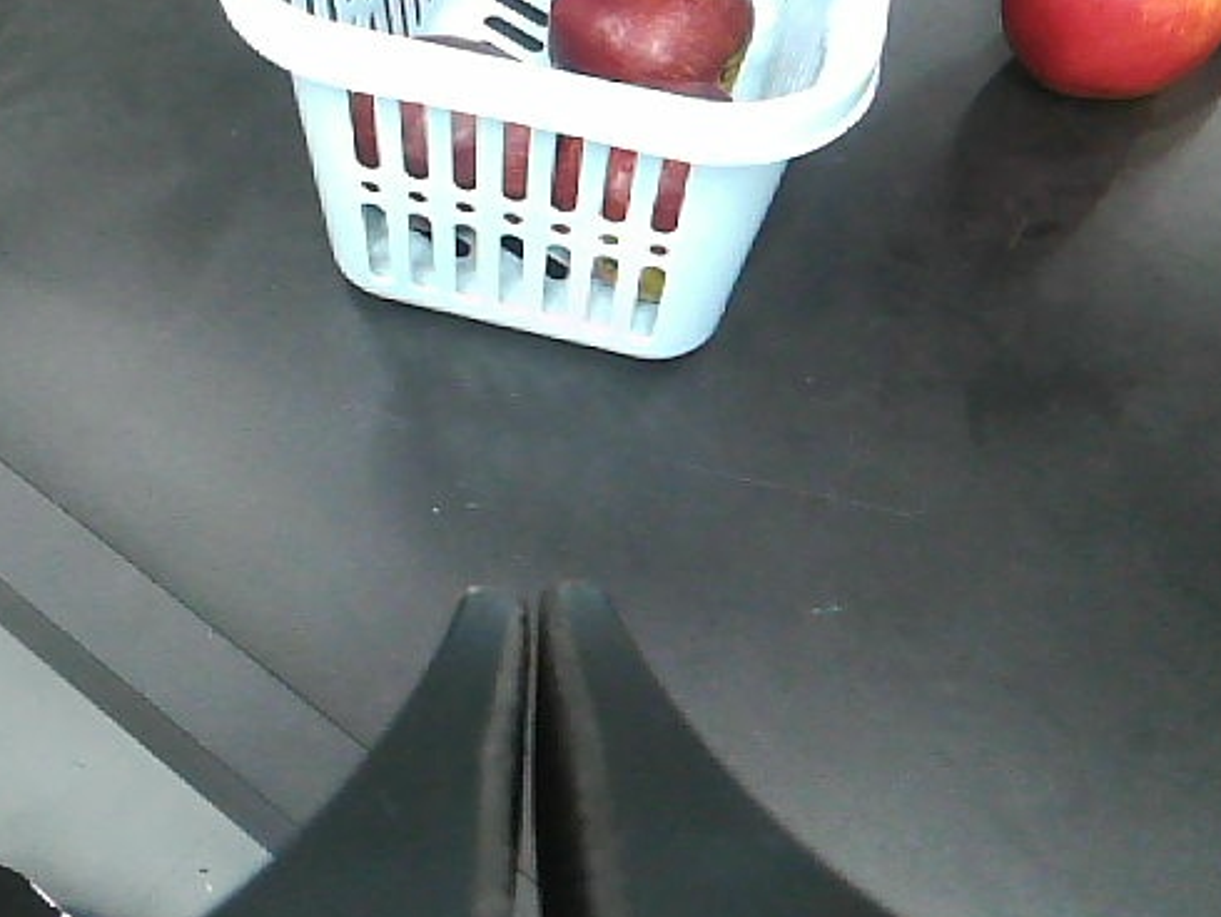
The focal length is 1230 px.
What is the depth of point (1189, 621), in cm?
42.2
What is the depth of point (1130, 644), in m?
0.416
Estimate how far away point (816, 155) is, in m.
0.543
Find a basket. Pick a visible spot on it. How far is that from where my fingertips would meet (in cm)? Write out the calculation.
Where the fingertips would meet: at (530, 679), depth ≈ 12.0 cm
Basket: at (517, 193), depth ≈ 41.1 cm
Ahead = object depth − fingertip depth = 41.1 − 12.0 = 29.1 cm
Right of the fingertips ≈ -0.4 cm
Down from the fingertips ≈ -9.0 cm
Distance = √(ahead² + right² + down²) = √(29.1² + (-0.4)² + (-9.0)²) = 30.5 cm
